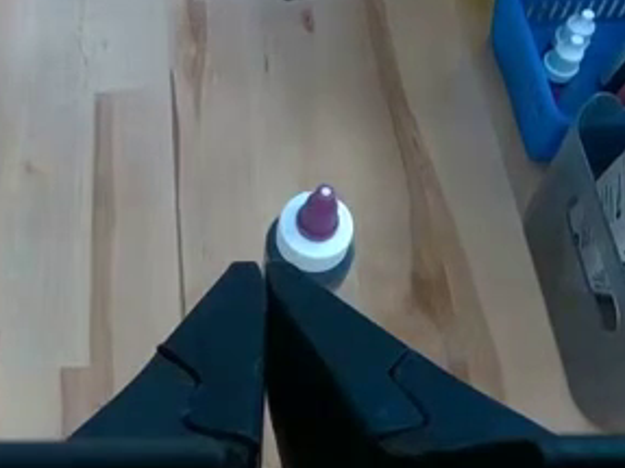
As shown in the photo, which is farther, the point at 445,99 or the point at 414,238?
the point at 445,99

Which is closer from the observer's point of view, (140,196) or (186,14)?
(140,196)

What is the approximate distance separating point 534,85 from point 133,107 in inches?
8.25

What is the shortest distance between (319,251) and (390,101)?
17.3 cm

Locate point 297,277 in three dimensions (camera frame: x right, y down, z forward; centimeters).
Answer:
(-0.3, 0.6, 10.2)

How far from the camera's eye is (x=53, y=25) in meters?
0.403

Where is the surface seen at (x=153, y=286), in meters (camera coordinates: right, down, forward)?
(-0.079, 0.026, 0.345)

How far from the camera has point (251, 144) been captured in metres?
0.384

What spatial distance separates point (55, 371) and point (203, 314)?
265mm

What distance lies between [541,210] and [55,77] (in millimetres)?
270

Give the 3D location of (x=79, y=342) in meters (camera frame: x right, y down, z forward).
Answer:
(-0.111, 0.052, 0.329)

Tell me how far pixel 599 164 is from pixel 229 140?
0.182 meters

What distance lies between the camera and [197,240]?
357 mm

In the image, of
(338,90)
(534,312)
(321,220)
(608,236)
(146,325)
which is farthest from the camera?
(338,90)

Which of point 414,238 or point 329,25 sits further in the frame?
point 329,25

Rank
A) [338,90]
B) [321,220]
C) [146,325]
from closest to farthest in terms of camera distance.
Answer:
[321,220] → [146,325] → [338,90]

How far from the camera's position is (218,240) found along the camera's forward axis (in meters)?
0.358

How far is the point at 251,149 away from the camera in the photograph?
0.383 m

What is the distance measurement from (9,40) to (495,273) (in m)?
0.302

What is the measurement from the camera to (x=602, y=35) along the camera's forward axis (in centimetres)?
43.5

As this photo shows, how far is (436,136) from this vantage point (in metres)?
0.399

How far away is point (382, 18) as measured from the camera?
0.430 metres

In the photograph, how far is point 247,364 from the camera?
0.239ft
